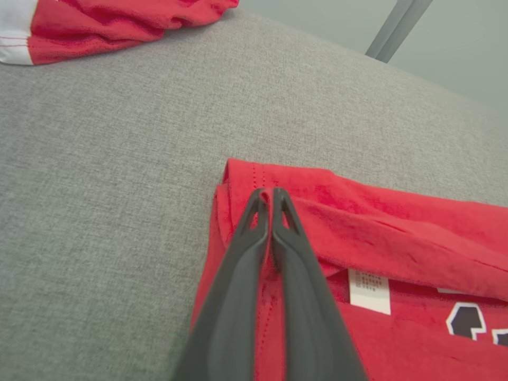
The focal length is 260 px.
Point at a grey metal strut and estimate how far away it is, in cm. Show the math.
Pixel: (397, 29)
Edges: (386, 18), (408, 34)
Span in the image = sqrt((408 - 386)^2 + (34 - 18)^2) = 27 px
Physical span: about 6.1 cm
Depth = focal length * physical span / span in the image = 260 * 6.1 / 27 = 58.7 cm
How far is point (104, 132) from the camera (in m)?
0.147
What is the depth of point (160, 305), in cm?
11.3
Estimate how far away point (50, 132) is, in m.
0.138
